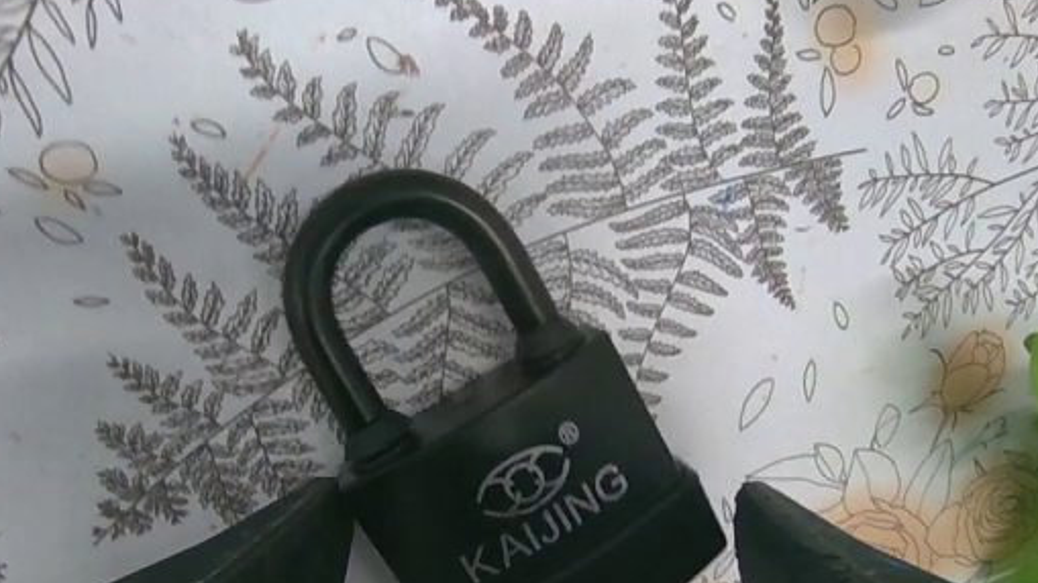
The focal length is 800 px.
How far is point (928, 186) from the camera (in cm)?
16.8
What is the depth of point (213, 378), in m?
0.140
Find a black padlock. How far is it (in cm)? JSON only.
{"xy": [529, 506], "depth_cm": 13.2}
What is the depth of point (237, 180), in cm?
13.3
